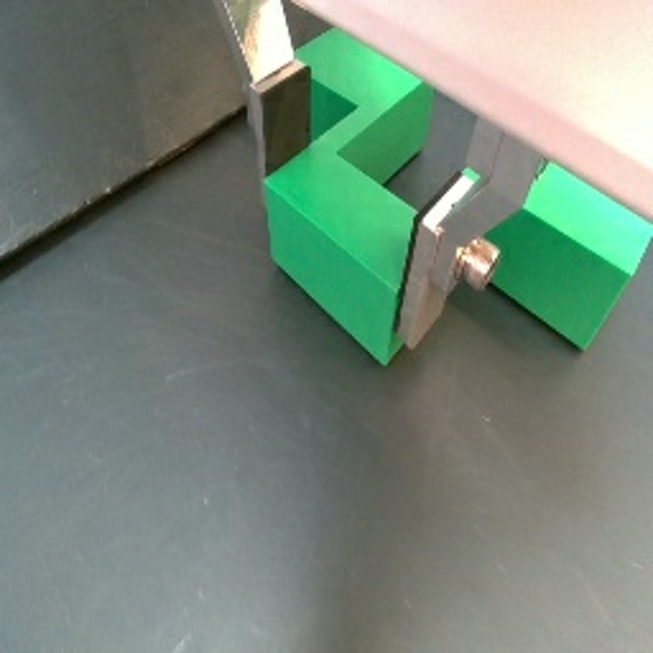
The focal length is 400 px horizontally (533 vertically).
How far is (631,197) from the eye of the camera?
6.0cm

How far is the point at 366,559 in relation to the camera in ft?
0.374

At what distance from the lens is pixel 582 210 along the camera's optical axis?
15.1 cm

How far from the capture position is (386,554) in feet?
0.375

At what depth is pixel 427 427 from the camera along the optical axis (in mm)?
134

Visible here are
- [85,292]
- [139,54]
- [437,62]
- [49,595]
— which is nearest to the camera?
[437,62]

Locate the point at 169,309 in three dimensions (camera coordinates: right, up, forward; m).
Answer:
(-0.060, 0.006, 0.160)

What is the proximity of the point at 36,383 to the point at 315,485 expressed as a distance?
0.345 feet

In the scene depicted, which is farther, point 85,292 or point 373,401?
point 85,292

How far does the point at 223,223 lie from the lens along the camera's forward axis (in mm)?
185

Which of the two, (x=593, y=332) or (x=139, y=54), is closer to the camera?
(x=593, y=332)

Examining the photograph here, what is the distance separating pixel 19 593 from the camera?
0.362 ft

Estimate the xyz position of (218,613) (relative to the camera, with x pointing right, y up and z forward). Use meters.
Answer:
(-0.027, -0.058, 0.108)

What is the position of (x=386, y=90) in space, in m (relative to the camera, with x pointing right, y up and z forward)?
(0.034, 0.089, 0.198)

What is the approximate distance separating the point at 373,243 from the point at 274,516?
7.7 cm

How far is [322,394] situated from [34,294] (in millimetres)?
125

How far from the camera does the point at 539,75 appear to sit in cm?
6.1

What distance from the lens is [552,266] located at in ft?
0.503

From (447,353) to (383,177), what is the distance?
79 mm

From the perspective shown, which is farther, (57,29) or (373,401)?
(57,29)

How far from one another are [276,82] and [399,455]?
0.355ft

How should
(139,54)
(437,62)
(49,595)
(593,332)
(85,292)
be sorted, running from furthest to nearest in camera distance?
(139,54) → (85,292) → (593,332) → (49,595) → (437,62)

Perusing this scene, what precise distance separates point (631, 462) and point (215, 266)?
0.160 m
